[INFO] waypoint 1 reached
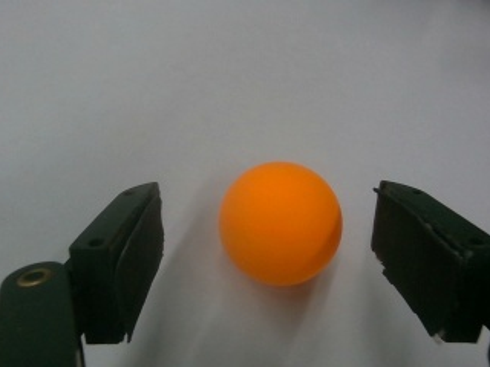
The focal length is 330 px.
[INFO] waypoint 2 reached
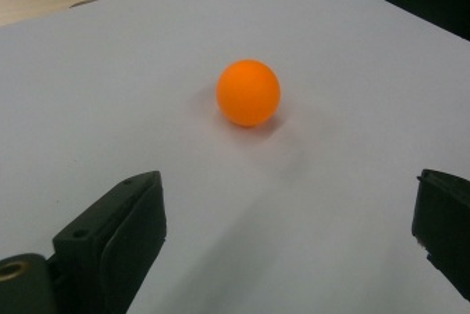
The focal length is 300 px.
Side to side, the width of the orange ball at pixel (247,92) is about 3.9 centimeters.
